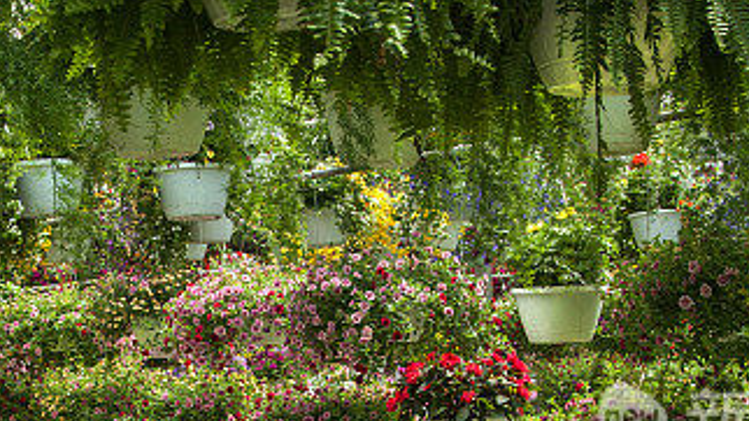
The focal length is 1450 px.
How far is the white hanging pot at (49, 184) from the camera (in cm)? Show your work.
Opposite edges: (16, 185), (82, 185)
True size: about 30.2 cm
Apparent size = 82 - 16 = 66 px
Depth = focal length * true size / apparent size = 1450 * 30.2 / 66 = 663.5 cm
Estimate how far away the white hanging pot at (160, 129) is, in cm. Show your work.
Opposite edges: (112, 123), (207, 123)
True size: about 23.7 cm
Apparent size = 207 - 112 = 95 px
Depth = focal length * true size / apparent size = 1450 * 23.7 / 95 = 361.7 cm
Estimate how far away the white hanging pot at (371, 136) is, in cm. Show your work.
Opposite edges: (328, 126), (417, 151)
True size: about 20.8 cm
Apparent size = sqrt((417 - 328)^2 + (151 - 126)^2) = 92 px
Depth = focal length * true size / apparent size = 1450 * 20.8 / 92 = 327.8 cm
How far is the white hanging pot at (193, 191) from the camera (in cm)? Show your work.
Opposite edges: (158, 184), (229, 184)
True size: about 29.4 cm
Apparent size = 229 - 158 = 71 px
Depth = focal length * true size / apparent size = 1450 * 29.4 / 71 = 600.4 cm
